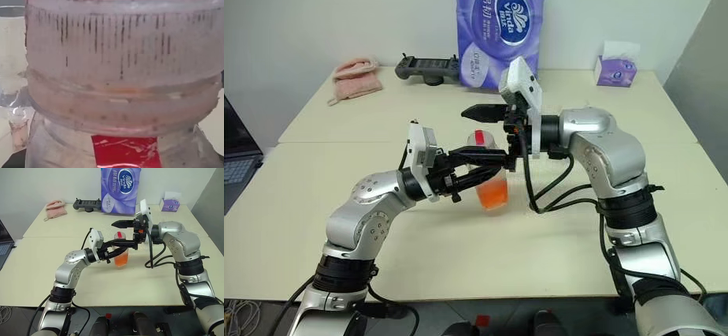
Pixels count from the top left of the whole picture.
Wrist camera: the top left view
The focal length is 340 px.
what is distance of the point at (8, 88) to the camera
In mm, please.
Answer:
254 mm.
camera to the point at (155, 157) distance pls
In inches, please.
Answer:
2.4 in.
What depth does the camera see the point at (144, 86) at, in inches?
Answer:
2.3 in.
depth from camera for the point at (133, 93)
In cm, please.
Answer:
5.8 cm.
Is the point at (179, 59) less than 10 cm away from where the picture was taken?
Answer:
Yes.
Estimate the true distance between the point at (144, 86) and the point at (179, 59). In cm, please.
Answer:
0.8 cm.
